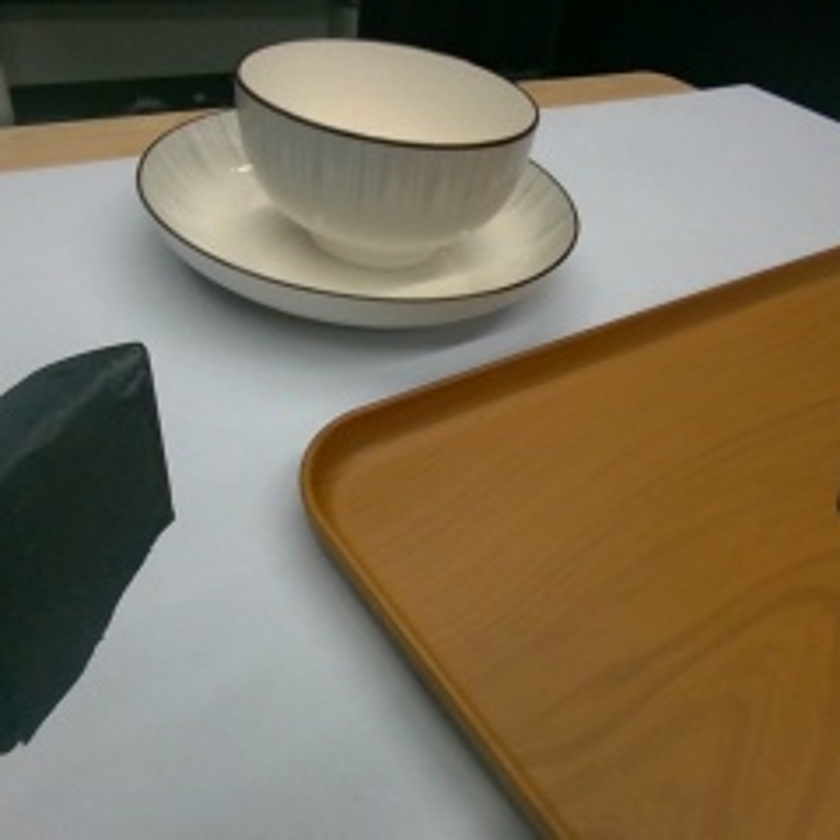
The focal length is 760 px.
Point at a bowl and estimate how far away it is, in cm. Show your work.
Location: (432, 166)
Opposite edges: (239, 119), (511, 187)
Size in the image = sqrt((511 - 239)^2 + (187 - 119)^2) = 280 px
Physical size ≈ 10.0 cm
Depth = focal length * physical size / size in the image = 760 * 10.0 / 280 = 27.1 cm
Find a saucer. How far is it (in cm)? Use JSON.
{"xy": [229, 236], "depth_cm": 32.0}
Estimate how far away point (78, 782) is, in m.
0.15
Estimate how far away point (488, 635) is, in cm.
19.4
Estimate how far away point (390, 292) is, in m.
0.30
